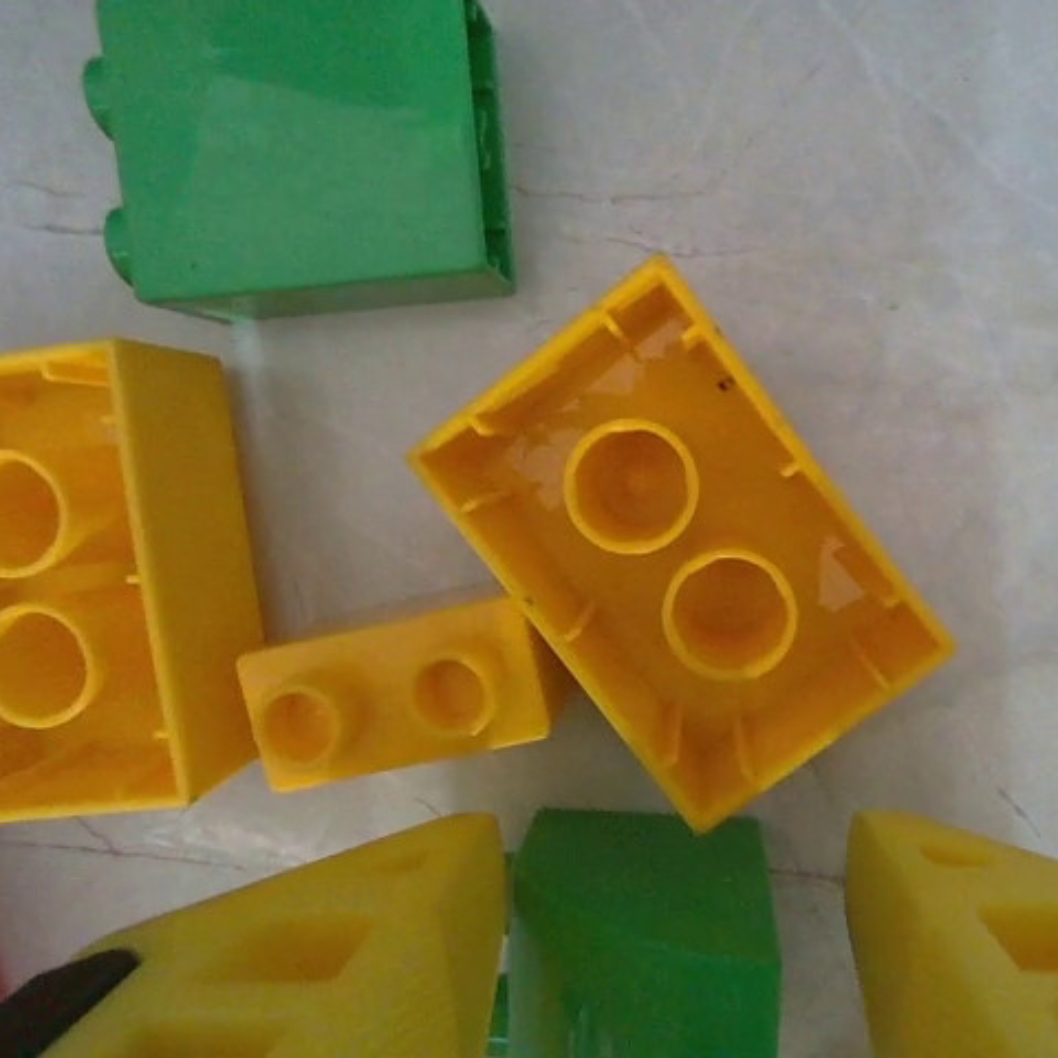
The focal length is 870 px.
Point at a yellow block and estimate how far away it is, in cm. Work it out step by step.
Pixel: (109, 571)
Endpoints: (113, 342), (113, 810)
Apparent size = 810 - 342 = 468 px
Physical size ≈ 4.7 cm
Depth = focal length * physical size / apparent size = 870 * 4.7 / 468 = 8.7 cm
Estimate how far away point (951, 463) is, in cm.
10.4
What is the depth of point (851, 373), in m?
0.10
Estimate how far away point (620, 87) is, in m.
0.10
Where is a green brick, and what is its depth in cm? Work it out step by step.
Pixel: (309, 144)
Endpoints: (118, 163), (501, 136)
Apparent size = sqrt((501 - 118)^2 + (163 - 136)^2) = 384 px
Physical size ≈ 4.0 cm
Depth = focal length * physical size / apparent size = 870 * 4.0 / 384 = 9.1 cm
